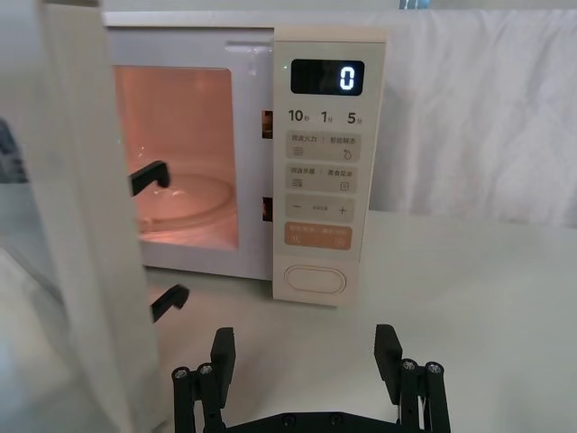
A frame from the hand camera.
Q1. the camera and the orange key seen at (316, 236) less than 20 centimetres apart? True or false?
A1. False

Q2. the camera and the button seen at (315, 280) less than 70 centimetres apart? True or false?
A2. True

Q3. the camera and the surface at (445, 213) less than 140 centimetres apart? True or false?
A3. True

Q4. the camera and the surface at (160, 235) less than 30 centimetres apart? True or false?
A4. False

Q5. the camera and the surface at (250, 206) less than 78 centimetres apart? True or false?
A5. True

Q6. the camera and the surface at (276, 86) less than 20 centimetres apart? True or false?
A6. False

